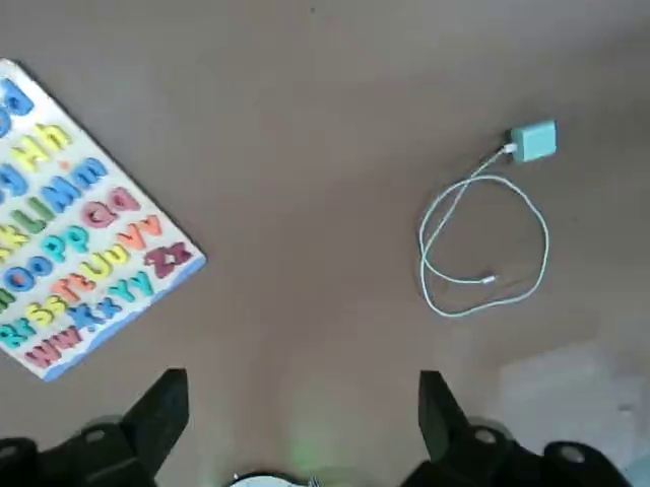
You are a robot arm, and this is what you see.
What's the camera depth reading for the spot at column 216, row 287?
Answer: 0.532 m
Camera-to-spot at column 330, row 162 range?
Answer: 0.489 m
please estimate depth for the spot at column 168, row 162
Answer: 0.466 m
